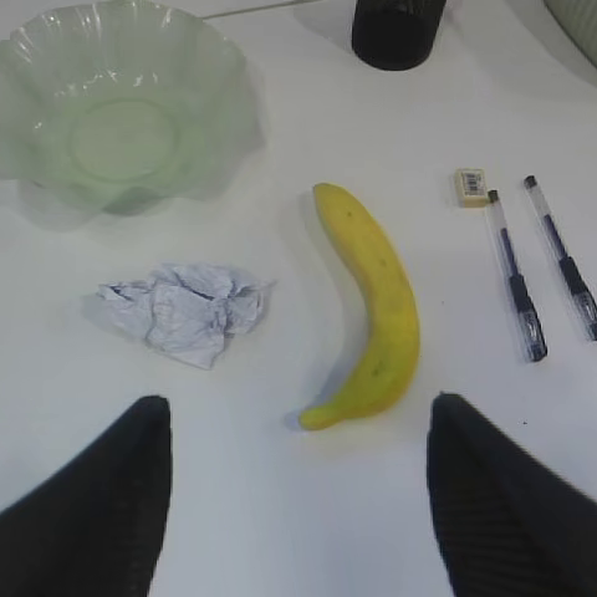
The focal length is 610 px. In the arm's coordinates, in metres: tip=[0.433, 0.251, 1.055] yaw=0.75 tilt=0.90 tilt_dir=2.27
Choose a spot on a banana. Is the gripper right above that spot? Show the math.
Banana: pixel (374, 309)
Where the gripper would land: (266, 574)
Gap right in the picture ≈ 0.070 m
Gap up in the picture ≈ 0.162 m
Picture right, in the arm's axes = (cos(yaw), sin(yaw)) = (cos(0.75), sin(0.75)) = (0.732, 0.682)
Picture up, in the arm's axes = (-sin(yaw), cos(yaw)) = (-0.682, 0.732)
Move = gap right × picture right + gap up × picture up = 0.070 × (0.732, 0.682) + 0.162 × (-0.682, 0.732) = (-0.059, 0.166) m
Target = tip + move = (0.433, 0.251) + (-0.059, 0.166) = (0.374, 0.417) m
Length of the move = √((-0.059)² + 0.166²) = 0.176 m
Lined up (within 0.02 m)? 0.176 ≥ 0.02, so no
